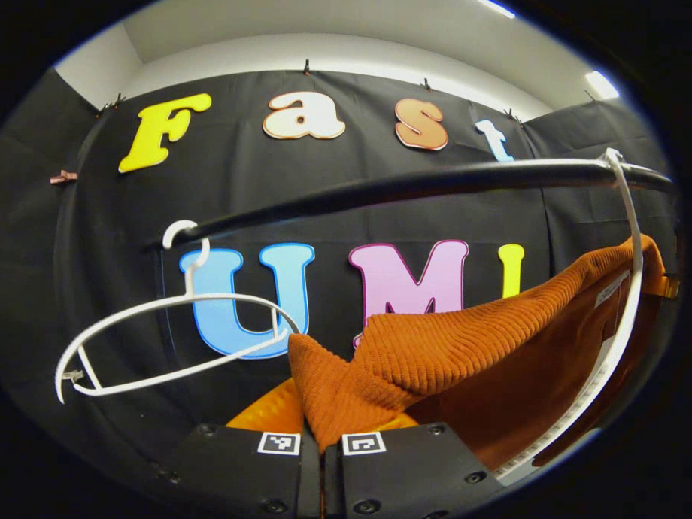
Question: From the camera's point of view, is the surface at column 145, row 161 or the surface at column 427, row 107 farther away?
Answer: the surface at column 427, row 107

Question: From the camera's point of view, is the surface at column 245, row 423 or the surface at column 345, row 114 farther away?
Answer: the surface at column 345, row 114

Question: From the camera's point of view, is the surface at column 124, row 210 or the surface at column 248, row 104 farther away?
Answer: the surface at column 248, row 104

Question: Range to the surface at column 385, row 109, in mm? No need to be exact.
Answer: ~624 mm

